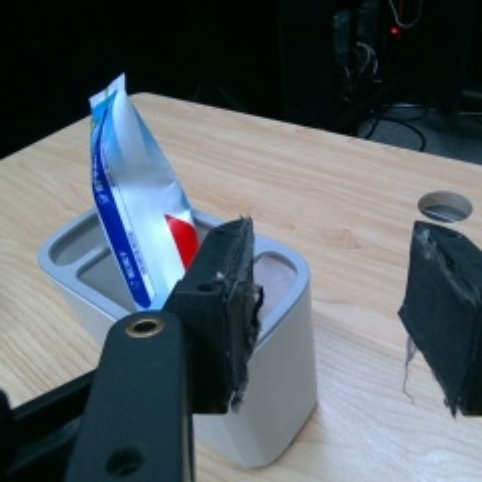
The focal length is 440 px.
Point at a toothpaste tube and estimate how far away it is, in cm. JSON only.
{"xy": [139, 195], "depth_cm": 22.8}
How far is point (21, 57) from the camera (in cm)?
91.5
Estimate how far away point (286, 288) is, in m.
0.23
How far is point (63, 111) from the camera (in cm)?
103.0
